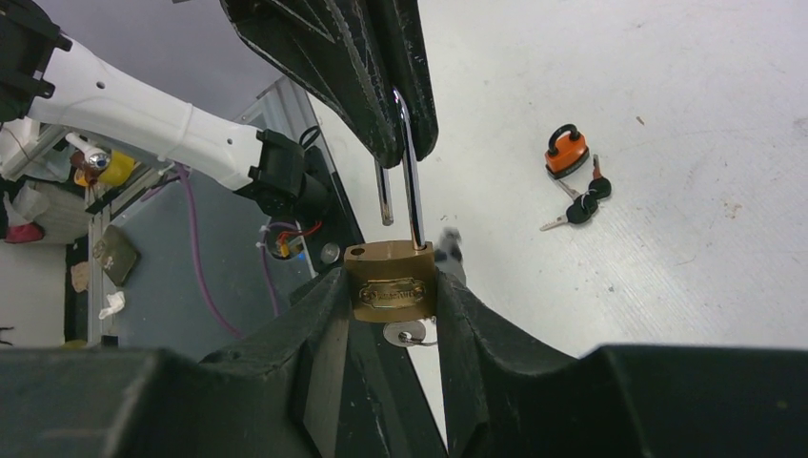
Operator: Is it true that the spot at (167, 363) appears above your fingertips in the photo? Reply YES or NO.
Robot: NO
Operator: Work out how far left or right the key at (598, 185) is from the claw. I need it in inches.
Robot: right 8.3 in
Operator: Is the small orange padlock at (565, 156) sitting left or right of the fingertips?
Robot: right
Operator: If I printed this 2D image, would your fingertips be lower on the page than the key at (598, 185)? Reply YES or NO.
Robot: YES
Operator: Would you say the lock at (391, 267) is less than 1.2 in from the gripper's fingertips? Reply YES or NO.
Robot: YES
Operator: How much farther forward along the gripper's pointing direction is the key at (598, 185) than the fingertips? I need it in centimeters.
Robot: about 22.9 cm
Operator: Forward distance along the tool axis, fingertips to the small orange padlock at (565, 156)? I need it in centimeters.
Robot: about 24.9 cm
